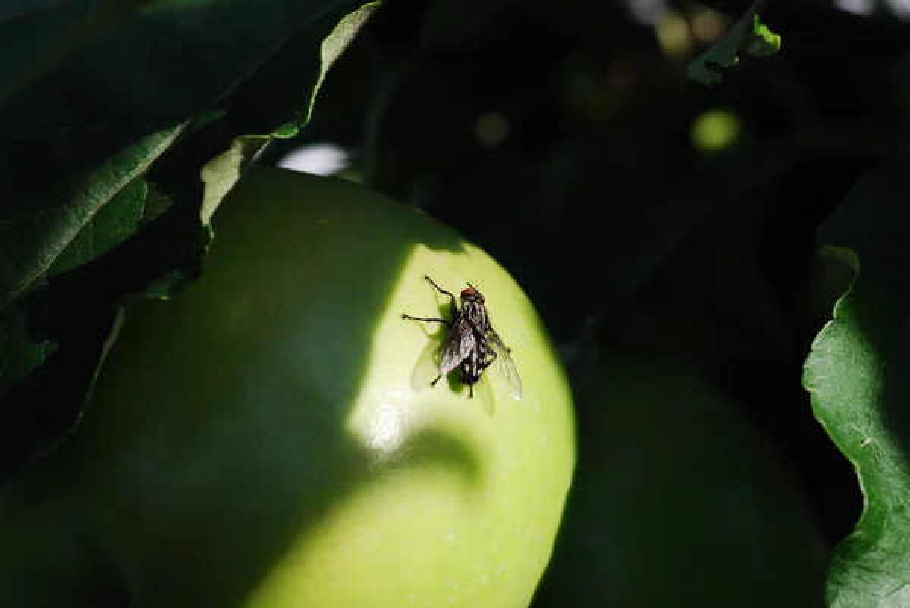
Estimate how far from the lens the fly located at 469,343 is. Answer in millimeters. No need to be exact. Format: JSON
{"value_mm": 181}
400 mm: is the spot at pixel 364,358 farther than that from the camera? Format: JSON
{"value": false}
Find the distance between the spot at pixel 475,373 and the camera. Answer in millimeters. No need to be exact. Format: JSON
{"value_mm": 182}
